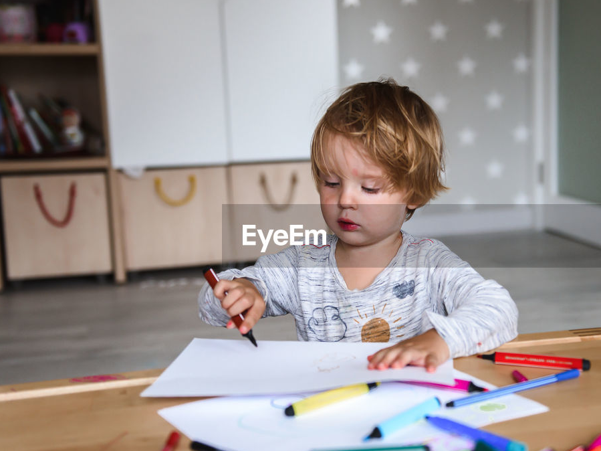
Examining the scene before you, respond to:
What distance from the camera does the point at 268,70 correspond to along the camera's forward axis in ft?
8.57

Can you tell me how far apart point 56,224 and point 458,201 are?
71.1 inches

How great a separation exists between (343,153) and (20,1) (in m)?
2.36

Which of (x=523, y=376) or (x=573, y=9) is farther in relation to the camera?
(x=573, y=9)

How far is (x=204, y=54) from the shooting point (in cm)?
258

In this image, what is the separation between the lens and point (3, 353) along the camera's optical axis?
1.90 metres

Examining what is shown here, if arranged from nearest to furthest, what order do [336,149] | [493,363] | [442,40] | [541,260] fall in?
1. [493,363]
2. [336,149]
3. [541,260]
4. [442,40]

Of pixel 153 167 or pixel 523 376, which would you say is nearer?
pixel 523 376

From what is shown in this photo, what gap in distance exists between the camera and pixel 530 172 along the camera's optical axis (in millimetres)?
3380

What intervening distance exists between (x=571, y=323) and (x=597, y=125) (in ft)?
4.39

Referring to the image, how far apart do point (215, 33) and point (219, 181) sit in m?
0.53

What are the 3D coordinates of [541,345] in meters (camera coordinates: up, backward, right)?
(-0.11, -0.63, 0.22)

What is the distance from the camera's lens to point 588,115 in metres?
2.97

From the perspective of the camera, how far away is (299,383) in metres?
0.54

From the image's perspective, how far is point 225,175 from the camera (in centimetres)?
266

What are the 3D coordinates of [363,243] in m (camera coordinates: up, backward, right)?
(-0.02, -0.86, 0.08)

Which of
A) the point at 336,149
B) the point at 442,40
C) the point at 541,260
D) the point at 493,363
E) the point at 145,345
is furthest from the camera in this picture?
the point at 442,40

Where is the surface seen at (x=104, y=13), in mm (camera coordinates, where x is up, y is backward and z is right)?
(738, -2524, -681)

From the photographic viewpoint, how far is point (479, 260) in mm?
2752

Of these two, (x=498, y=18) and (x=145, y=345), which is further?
(x=498, y=18)

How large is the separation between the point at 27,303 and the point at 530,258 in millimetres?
1870

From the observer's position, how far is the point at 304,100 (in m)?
2.65

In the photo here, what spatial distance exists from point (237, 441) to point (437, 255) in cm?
47
